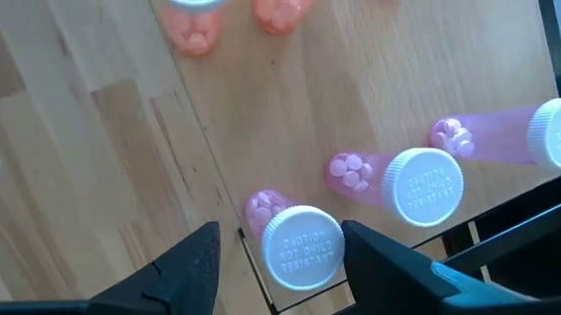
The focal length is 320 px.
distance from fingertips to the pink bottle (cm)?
about 1.2 cm
